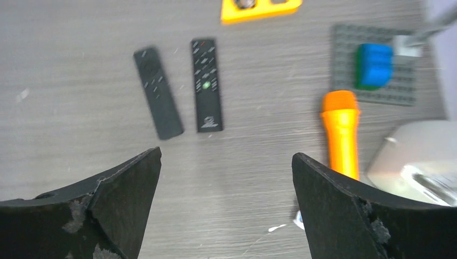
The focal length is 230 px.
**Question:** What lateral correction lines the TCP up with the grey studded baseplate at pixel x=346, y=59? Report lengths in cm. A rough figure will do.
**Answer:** 19 cm to the right

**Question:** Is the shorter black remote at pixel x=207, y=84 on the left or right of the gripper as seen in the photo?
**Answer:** left

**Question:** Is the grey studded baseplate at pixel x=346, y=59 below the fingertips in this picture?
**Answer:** no

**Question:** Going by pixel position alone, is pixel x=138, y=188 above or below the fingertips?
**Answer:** below

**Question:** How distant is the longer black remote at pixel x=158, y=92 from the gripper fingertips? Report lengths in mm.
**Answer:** approx. 247 mm

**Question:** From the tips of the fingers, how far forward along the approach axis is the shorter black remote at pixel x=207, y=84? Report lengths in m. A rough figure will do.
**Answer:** approx. 0.20 m

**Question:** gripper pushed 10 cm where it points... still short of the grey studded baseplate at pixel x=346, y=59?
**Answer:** yes

